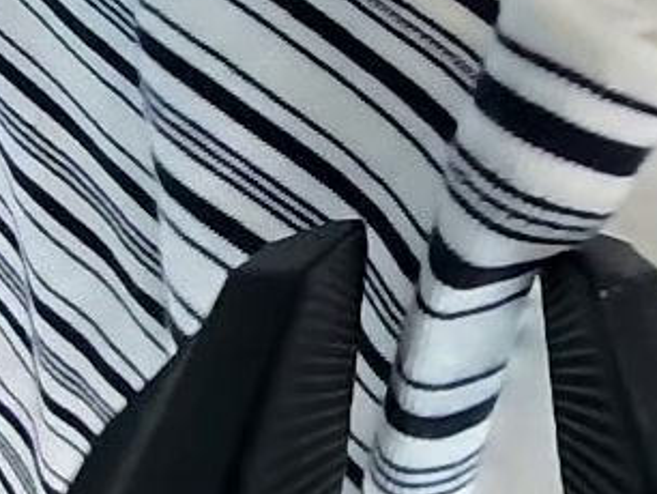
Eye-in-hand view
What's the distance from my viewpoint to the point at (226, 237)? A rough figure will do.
13 cm
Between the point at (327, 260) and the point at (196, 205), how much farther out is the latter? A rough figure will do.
5 cm
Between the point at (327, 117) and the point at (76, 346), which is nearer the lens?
the point at (327, 117)
